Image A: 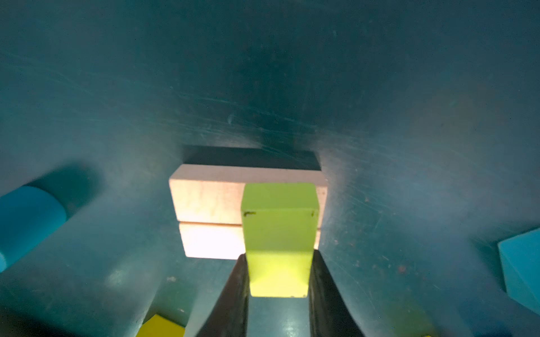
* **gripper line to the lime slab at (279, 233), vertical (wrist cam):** 0.029 m up
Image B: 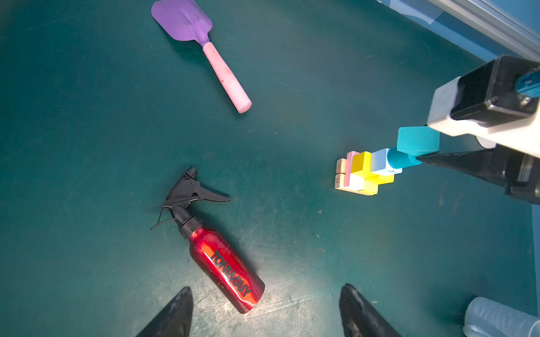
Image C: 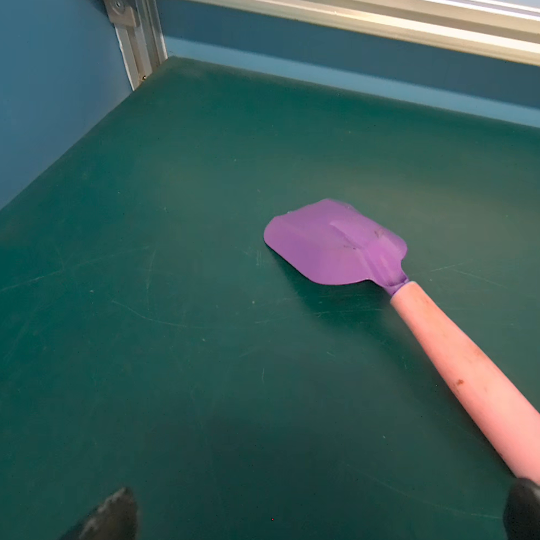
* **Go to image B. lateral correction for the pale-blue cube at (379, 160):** right
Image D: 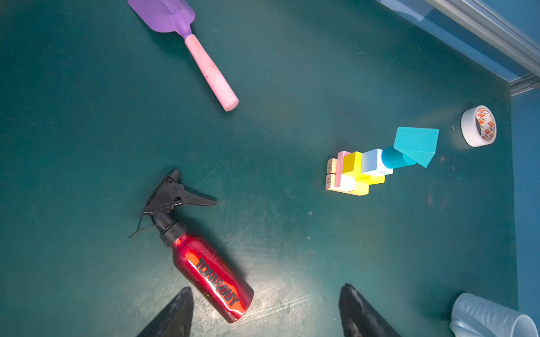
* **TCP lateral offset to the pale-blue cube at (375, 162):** 0.157 m right
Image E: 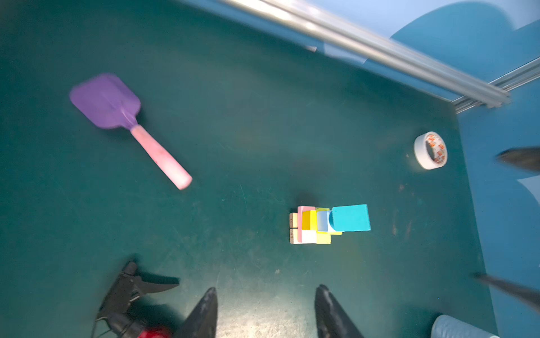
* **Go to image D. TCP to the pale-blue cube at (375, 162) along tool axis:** 0.191 m
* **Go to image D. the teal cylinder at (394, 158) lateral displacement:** 0.169 m right
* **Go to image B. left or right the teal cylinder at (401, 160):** right
